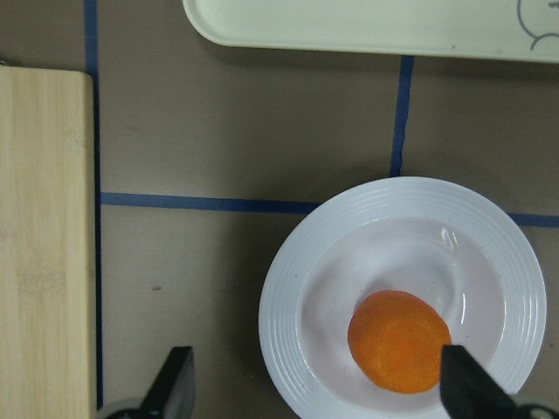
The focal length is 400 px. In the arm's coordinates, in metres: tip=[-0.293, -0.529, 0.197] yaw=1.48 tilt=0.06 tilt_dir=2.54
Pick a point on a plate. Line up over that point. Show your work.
Plate: at (425, 237)
Going straight down, the gripper lands at: (294, 275)
Gap right in the image ≈ 0.104 m
Gap up in the image ≈ 0.025 m
Image right, in the arm's axes = (cos(yaw), sin(yaw)) = (cos(1.48), sin(1.48)) = (0.091, 0.996)
Image up, in the arm's axes = (-sin(yaw), cos(yaw)) = (-0.996, 0.091)
Move = gap right * image right + gap up * image up = 0.104 * (0.091, 0.996) + 0.025 * (-0.996, 0.091) = (-0.015, 0.106) m
Goal = tip + move = (-0.293, -0.529) + (-0.015, 0.106) = (-0.308, -0.423) m
Distance to move = sqrt((-0.015)^2 + 0.106^2) = 0.107 m
Already lined up (within 0.02 m)? 0.107 >= 0.02, so no
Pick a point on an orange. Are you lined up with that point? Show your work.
Orange: at (396, 333)
Going straight down, the gripper lands at: (294, 275)
Gap right in the image ≈ 0.068 m
Gap up in the image ≈ -0.035 m
Image right, in the arm's axes = (cos(yaw), sin(yaw)) = (cos(1.48), sin(1.48)) = (0.091, 0.996)
Image up, in the arm's axes = (-sin(yaw), cos(yaw)) = (-0.996, 0.091)
Move = gap right * image right + gap up * image up = 0.068 * (0.091, 0.996) + (-0.035) * (-0.996, 0.091) = (0.041, 0.065) m
Goal = tip + move = (-0.293, -0.529) + (0.041, 0.065) = (-0.252, -0.464) m
Distance to move = sqrt(0.041^2 + 0.065^2) = 0.077 m
Lined up (within 0.02 m)? 0.077 >= 0.02, so no
